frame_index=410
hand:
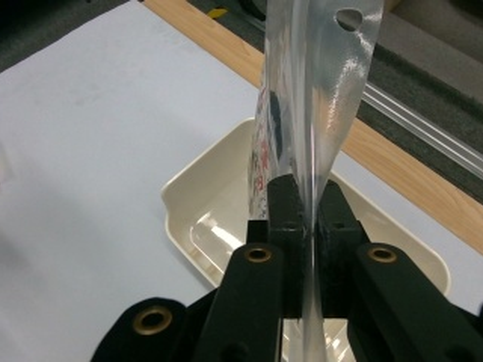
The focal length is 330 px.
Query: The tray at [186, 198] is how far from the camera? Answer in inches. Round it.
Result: 13 in.
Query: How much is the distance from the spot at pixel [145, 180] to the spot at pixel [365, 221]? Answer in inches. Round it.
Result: 10 in.
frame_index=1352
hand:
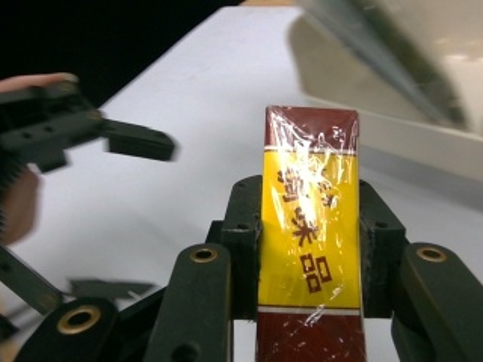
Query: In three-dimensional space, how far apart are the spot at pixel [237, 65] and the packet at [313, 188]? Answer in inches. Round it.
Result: 15 in.
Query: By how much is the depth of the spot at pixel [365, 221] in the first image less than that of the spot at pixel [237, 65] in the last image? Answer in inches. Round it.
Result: 5 in.
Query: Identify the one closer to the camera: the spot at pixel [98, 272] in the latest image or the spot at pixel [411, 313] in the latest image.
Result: The spot at pixel [411, 313] in the latest image.
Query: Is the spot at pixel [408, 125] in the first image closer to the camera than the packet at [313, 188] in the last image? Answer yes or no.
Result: No.
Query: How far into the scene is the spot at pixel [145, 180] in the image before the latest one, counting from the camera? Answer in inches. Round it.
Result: 16 in.
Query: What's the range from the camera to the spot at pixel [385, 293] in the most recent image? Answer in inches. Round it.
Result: 3 in.
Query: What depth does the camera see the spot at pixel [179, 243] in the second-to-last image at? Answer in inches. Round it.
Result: 12 in.
